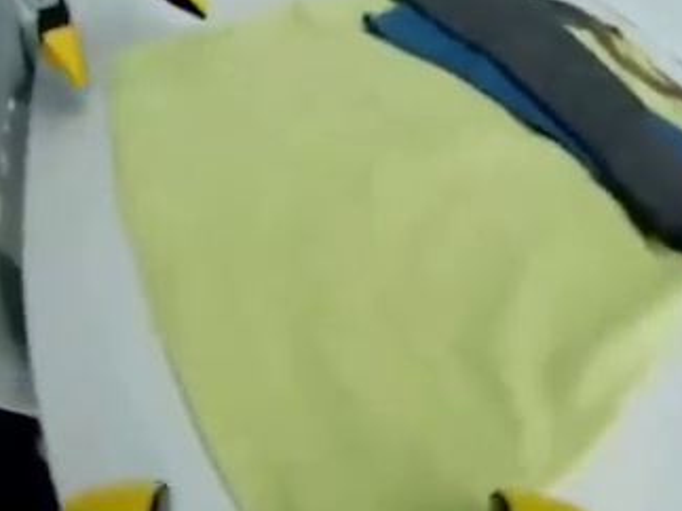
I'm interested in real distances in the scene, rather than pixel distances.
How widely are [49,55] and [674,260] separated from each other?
382 millimetres

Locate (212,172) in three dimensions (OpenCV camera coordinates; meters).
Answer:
(-0.062, -0.041, 0.208)

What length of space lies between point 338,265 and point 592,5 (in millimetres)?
461

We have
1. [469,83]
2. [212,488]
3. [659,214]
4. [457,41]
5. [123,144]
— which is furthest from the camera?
[457,41]

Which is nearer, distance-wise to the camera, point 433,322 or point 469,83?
point 433,322

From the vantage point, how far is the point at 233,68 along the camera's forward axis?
0.264 m

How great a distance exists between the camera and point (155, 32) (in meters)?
0.309

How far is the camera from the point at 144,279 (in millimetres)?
172

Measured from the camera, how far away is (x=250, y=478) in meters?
0.128

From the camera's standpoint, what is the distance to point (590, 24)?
1.095 feet

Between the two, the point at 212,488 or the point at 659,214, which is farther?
the point at 659,214

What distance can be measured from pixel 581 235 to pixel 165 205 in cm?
19.5

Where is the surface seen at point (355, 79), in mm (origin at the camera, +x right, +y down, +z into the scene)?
(10, -107, 254)

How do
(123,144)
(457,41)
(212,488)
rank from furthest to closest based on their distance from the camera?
(457,41)
(123,144)
(212,488)

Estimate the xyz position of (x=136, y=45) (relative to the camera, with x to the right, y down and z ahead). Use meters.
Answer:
(-0.159, -0.170, 0.298)

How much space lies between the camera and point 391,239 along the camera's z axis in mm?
184

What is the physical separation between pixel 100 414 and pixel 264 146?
0.147 m

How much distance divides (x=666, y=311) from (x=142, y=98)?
0.309 m

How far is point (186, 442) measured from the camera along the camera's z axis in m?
0.135

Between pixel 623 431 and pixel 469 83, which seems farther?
pixel 469 83

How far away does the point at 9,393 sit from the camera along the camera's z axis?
5.54 inches

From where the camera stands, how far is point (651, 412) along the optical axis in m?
0.139

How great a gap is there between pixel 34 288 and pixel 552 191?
25.2 cm
